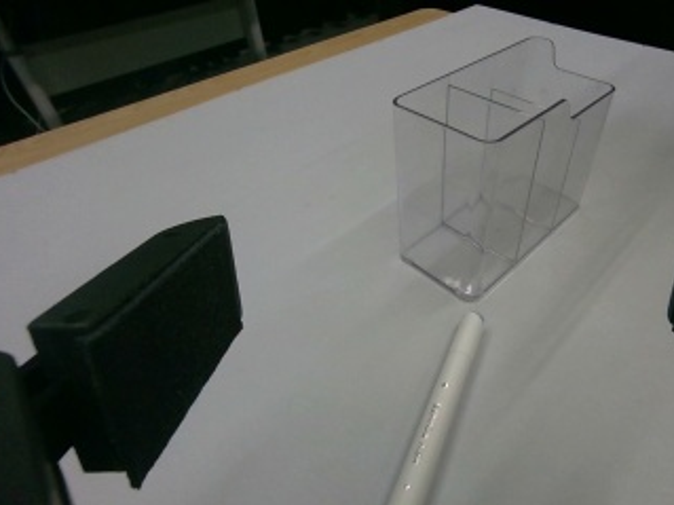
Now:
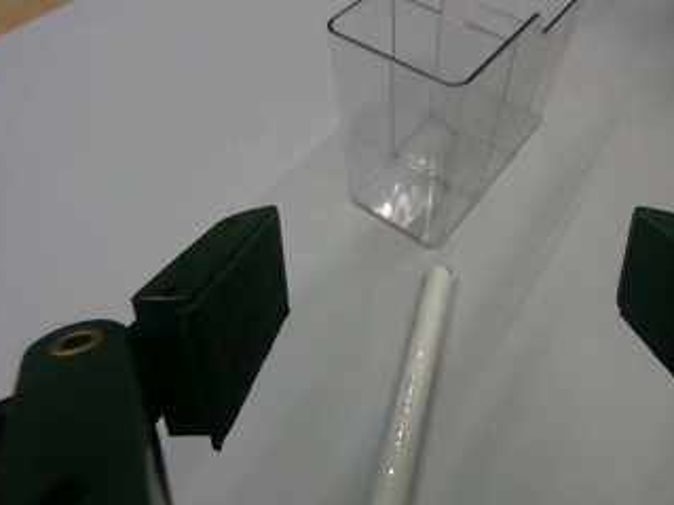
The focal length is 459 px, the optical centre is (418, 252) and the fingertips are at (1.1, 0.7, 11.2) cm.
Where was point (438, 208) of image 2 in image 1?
[476, 267]
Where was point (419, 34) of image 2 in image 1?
[468, 111]
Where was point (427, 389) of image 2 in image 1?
[451, 417]
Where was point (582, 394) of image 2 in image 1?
[608, 444]
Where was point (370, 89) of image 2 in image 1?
[427, 171]
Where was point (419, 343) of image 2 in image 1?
[447, 375]
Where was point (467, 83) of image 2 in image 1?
[499, 142]
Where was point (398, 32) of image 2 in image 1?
[450, 110]
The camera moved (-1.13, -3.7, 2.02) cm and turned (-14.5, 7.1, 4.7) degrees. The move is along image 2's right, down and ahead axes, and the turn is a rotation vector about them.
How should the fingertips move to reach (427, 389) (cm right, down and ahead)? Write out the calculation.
Match in image 1: (451, 417)
Lens distortion: small
Without the rotation = (451, 417) rotated by (14.5, -7.1, -4.7) degrees = (402, 293)
Parallax in y = 293 - 389 = -96 px
Pixels from centre = 293 - 252 = 41 px
Depth = (focal length * move down - pixels from centre * move ahead) / parallax = (459 * (-3.7) - 41 * 2.02) / (-96) = (-1698.3 - 82.82) / (-96) = -1781.12 / (-96) = 18.6 cm
Right of the camera = (x - centre x) * depth / focal length = (427 - 418) * 18.6 / 459 = 0.4 cm
Down from the camera = (y - centre y) * depth / focal length = (389 - 252) * 18.6 / 459 = 5.6 cm
Offset = (right, down, depth) - fingertips = (0.4, 5.6, 18.6) - (1.1, 0.7, 11.2) = (-0.7, 4.9, 7.4) cm
Between the fingers? no
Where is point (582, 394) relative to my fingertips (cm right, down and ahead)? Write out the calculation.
Match in image 1: (608, 444)
Lens distortion: small
Without the rotation = (608, 444) rotated by (14.5, -7.1, -4.7) degrees = (543, 301)
Parallax in y = 301 - 394 = -93 px
Pixels from centre = 301 - 252 = 49 px
Depth = (focal length * move down - pixels from centre * move ahead) / parallax = (459 * (-3.7) - 49 * 2.02) / (-93) = (-1698.3 - 98.98) / (-93) = -1797.28 / (-93) = 19.3 cm
Right of the camera = (x - centre x) * depth / focal length = (582 - 418) * 19.3 / 459 = 6.9 cm
Down from the camera = (y - centre y) * depth / focal length = (394 - 252) * 19.3 / 459 = 6.0 cm
Offset = (right, down, depth) - fingertips = (6.9, 6.0, 19.3) - (1.1, 0.7, 11.2) = (5.8, 5.3, 8.1) cm
Between the fingers? no
